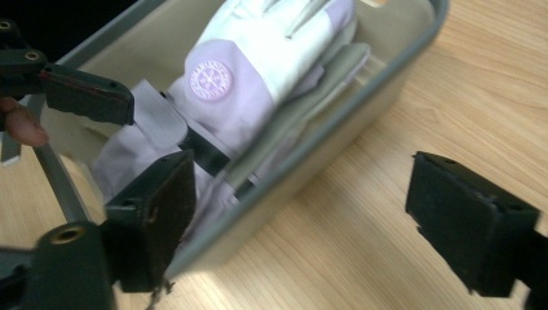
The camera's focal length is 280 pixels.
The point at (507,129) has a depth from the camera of 0.22 m.
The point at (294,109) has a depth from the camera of 0.21 m.
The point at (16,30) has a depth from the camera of 0.14 m.
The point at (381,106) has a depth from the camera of 0.22 m.
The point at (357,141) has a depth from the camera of 0.24 m.
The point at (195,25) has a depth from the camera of 0.27 m.
